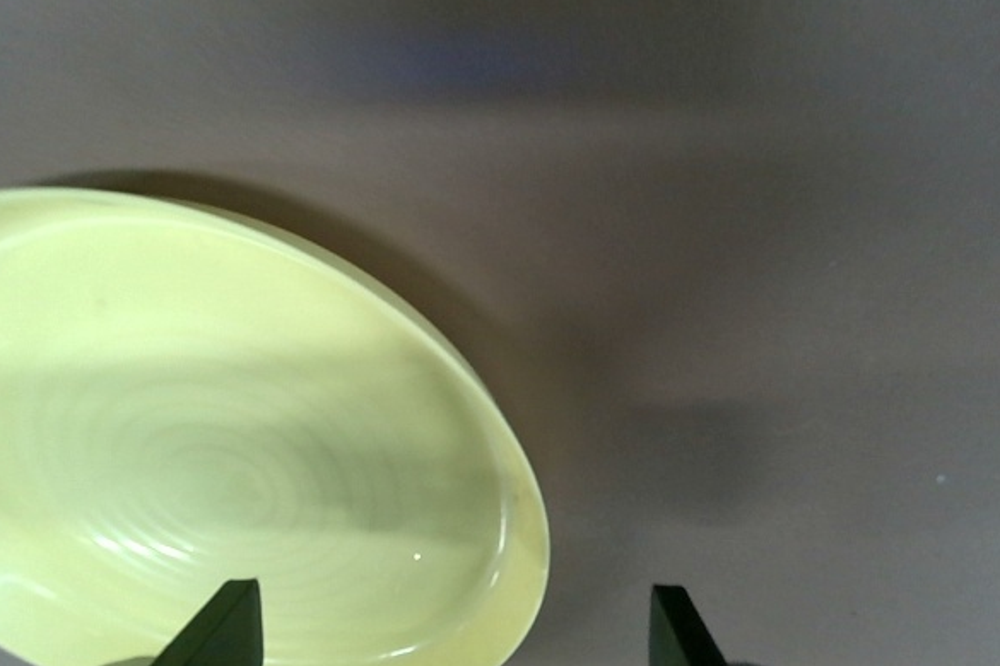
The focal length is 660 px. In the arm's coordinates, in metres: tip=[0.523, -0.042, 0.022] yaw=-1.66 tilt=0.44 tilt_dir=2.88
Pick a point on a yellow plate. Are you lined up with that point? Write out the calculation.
Yellow plate: pixel (199, 405)
Spot straight below the gripper: (470, 535)
Error right in the picture: about -0.069 m
Error up in the picture: about 0.040 m
Picture right, in the arm's axes = (cos(yaw), sin(yaw)) = (cos(-1.66), sin(-1.66)) = (-0.089, -0.996)
Picture up, in the arm's axes = (-sin(yaw), cos(yaw)) = (0.996, -0.089)
Move = error right * picture right + error up * picture up = -0.069 * (-0.089, -0.996) + 0.040 * (0.996, -0.089) = (0.046, 0.065) m
Goal = tip + move = (0.523, -0.042) + (0.046, 0.065) = (0.569, 0.023) m
Distance to move = sqrt(0.046^2 + 0.065^2) = 0.080 m
Lined up (within 0.02 m)? 0.080 >= 0.02, so no
